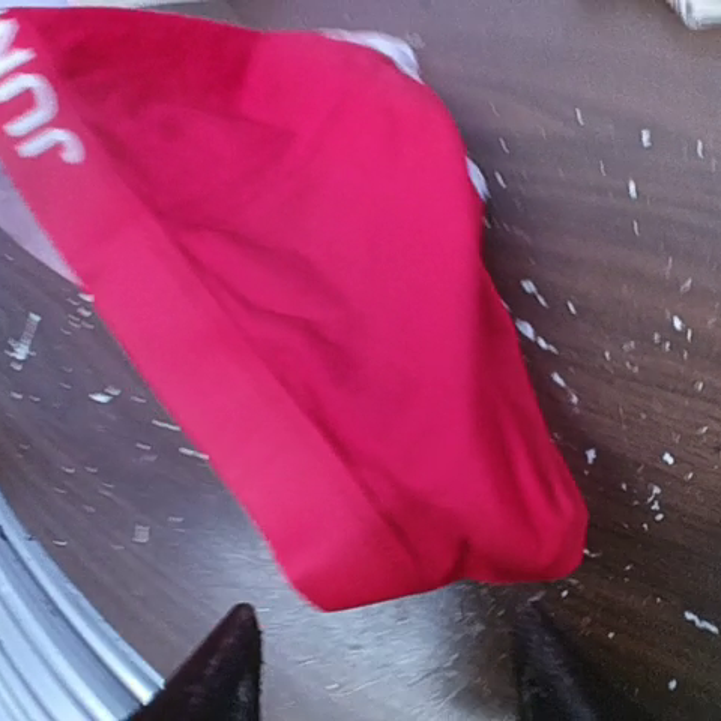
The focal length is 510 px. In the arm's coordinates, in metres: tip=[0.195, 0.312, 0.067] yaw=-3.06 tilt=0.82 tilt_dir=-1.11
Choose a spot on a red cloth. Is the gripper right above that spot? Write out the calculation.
Red cloth: pixel (299, 158)
Where the gripper would land: (455, 593)
Offset right in the image ≈ -0.033 m
Offset up in the image ≈ 0.138 m
Image right, in the arm's axes = (cos(yaw), sin(yaw)) = (cos(-3.06), sin(-3.06)) = (-0.997, -0.082)
Image up, in the arm's axes = (-sin(yaw), cos(yaw)) = (0.082, -0.997)
Move = offset right · image right + offset up · image up = -0.033 · (-0.997, -0.082) + 0.138 · (0.082, -0.997) = (0.044, -0.135) m
Target = tip + move = (0.195, 0.312) + (0.044, -0.135) = (0.239, 0.177) m
Length of the move = √(0.044² + (-0.135)²) = 0.142 m
Lined up (within 0.02 m)? 0.142 ≥ 0.02, so no
